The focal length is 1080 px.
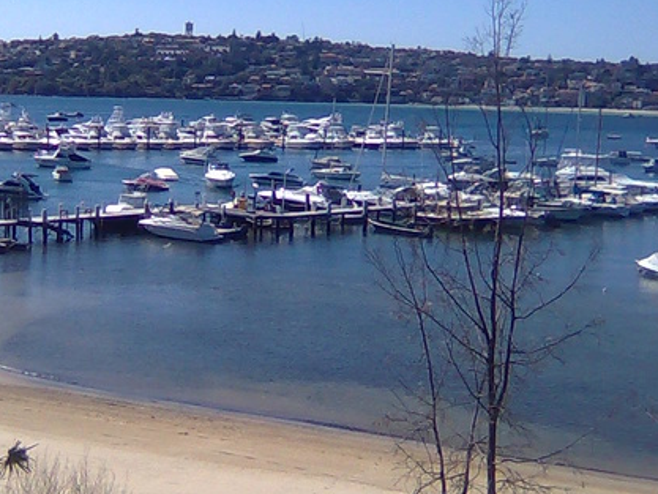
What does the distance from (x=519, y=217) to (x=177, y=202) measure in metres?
57.2

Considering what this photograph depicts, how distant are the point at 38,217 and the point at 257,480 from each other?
39.5 metres

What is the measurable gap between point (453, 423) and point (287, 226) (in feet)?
120

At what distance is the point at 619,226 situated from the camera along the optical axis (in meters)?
66.2

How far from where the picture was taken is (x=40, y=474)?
1682 centimetres

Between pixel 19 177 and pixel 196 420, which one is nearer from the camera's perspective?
pixel 196 420

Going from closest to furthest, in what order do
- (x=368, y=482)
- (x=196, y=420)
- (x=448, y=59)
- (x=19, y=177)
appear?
(x=368, y=482) < (x=196, y=420) < (x=448, y=59) < (x=19, y=177)

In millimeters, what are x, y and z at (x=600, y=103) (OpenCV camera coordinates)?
(11689, -6253, 48467)

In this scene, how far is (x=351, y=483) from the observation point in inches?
765

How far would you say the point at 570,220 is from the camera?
6503 centimetres

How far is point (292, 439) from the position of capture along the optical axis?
22.6 m

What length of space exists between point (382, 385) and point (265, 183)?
50.8 metres

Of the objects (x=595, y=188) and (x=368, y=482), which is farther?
(x=595, y=188)

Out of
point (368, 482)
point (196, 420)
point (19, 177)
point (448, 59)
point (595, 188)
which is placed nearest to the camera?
point (368, 482)

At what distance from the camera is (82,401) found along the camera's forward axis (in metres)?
24.9

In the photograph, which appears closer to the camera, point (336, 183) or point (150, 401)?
point (150, 401)

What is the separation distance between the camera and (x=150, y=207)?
5838 cm

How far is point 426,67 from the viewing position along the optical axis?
4614 cm

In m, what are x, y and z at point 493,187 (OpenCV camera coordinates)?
(1.66, -0.62, 11.31)

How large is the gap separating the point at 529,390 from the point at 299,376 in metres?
5.80

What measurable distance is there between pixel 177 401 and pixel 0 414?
4.52 metres

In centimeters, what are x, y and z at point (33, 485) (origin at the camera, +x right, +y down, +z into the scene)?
(-423, 343, 1532)

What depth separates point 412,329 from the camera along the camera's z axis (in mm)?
33444
